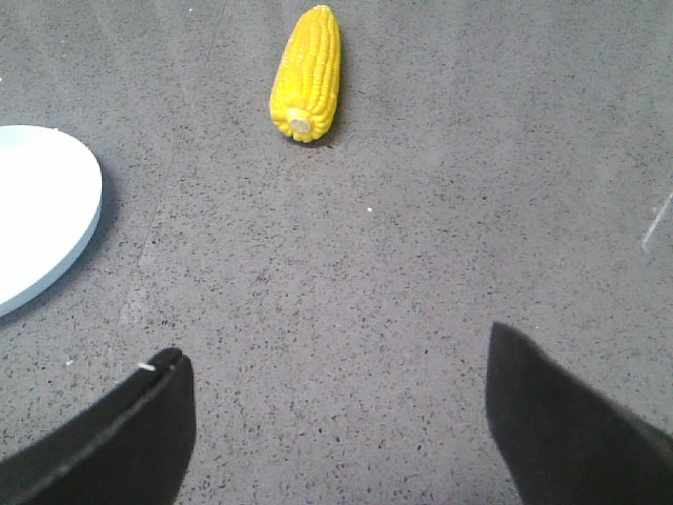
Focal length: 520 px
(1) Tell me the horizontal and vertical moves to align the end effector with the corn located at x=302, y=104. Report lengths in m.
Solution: left by 0.028m / up by 0.030m
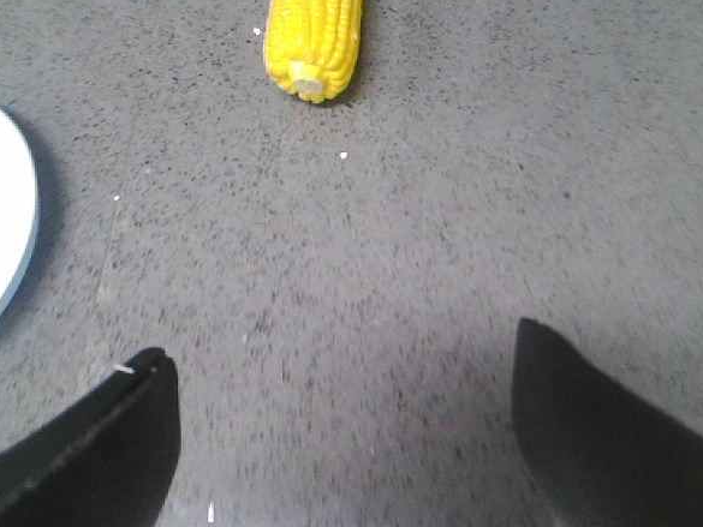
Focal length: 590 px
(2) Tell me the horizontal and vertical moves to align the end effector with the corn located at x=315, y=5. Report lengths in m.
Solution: left by 0.017m / up by 0.069m
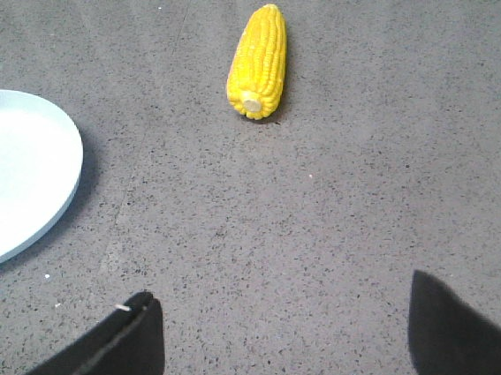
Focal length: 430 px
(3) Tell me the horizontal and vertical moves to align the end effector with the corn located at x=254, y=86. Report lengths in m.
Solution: left by 0.028m / up by 0.031m
